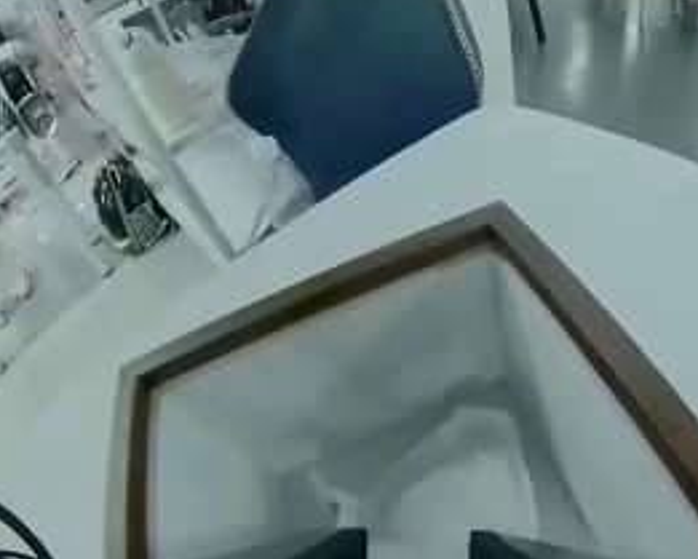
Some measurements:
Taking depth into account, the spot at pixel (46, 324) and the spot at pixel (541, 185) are 236 cm apart.
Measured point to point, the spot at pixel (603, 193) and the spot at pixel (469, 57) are 39 cm apart.
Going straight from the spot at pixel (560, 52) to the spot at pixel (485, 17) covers 116 cm.
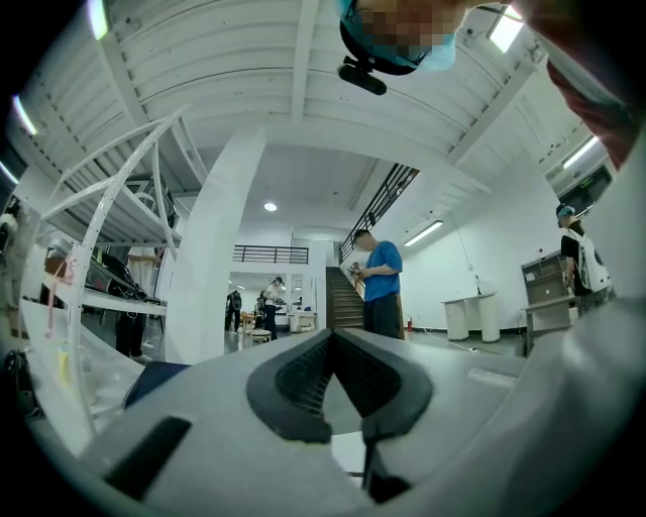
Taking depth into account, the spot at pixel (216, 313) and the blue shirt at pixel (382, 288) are 124 cm apart.
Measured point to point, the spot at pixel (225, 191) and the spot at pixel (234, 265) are 567 cm apart.
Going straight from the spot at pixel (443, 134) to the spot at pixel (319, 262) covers 283 cm.
